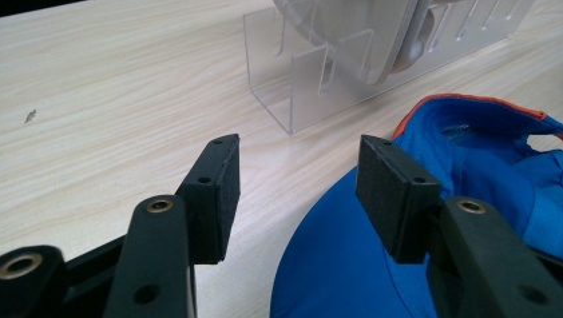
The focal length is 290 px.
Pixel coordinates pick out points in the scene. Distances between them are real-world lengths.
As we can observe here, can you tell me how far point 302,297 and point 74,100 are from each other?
0.25m

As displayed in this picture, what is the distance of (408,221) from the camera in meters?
0.08

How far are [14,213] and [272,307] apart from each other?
0.565 ft

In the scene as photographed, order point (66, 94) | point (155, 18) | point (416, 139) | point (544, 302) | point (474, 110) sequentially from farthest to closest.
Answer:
1. point (155, 18)
2. point (66, 94)
3. point (474, 110)
4. point (416, 139)
5. point (544, 302)

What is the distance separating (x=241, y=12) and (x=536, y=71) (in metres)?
0.32

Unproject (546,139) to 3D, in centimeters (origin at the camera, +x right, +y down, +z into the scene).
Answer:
(20.6, -1.5, 22.4)

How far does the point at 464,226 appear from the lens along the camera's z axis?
0.06m

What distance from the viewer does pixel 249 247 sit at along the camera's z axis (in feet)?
0.55

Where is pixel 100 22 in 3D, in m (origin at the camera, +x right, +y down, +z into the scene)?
(-0.212, -0.161, 0.338)

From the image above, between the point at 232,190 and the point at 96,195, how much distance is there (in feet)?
0.47

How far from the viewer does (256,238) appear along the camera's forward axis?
0.17 m

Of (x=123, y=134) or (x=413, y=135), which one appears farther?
(x=123, y=134)

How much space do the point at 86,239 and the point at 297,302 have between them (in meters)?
0.13

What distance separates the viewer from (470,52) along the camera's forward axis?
0.30 metres

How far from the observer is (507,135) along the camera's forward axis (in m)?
0.20

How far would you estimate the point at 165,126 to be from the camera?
0.23 metres

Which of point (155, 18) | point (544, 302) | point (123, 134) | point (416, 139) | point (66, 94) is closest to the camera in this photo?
point (544, 302)

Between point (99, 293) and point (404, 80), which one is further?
point (404, 80)

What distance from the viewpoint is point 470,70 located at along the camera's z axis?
28.3 cm

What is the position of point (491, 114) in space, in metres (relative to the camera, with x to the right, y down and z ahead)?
(0.133, -0.028, 0.183)

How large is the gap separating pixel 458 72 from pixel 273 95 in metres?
0.18

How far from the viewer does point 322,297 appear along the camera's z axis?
14.3 cm

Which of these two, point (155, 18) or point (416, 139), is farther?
point (155, 18)
